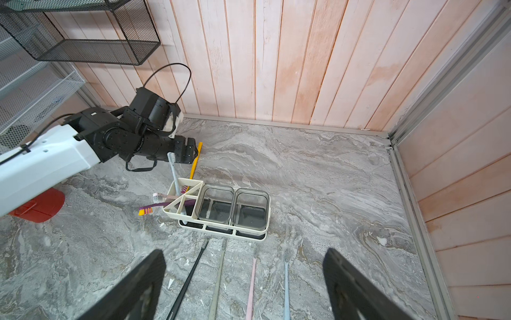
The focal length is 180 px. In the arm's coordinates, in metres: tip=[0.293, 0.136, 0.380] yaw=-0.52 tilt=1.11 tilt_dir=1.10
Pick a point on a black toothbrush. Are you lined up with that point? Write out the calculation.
Black toothbrush: at (190, 274)
Going straight down, the gripper lands at: (259, 291)
Offset right in the picture: about -0.158 m
Offset up in the picture: about 0.028 m
Picture right, in the arm's axes = (cos(yaw), sin(yaw)) = (cos(-0.52), sin(-0.52)) = (0.868, -0.497)
Picture up, in the arm's axes = (-sin(yaw), cos(yaw)) = (0.497, 0.868)
Move = offset right * picture right + offset up * picture up = -0.158 * (0.868, -0.497) + 0.028 * (0.497, 0.868) = (-0.123, 0.103) m
Goal = tip + move = (0.293, 0.136) + (-0.123, 0.103) = (0.170, 0.239) m
Distance to move = sqrt((-0.123)^2 + 0.103^2) = 0.160 m
Lined up (within 0.02 m)? 0.160 >= 0.02, so no
